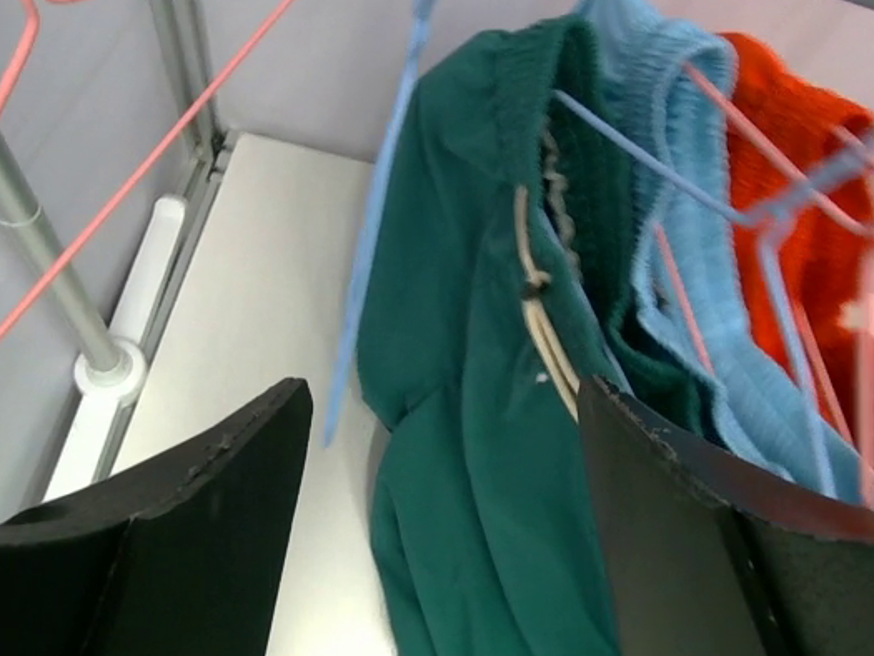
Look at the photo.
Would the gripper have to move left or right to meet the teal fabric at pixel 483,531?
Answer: right
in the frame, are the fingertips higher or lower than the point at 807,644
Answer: higher
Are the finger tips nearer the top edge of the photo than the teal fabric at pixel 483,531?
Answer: yes
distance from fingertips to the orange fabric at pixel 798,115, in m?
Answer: 0.279
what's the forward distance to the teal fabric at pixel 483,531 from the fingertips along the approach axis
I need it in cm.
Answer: 10.0
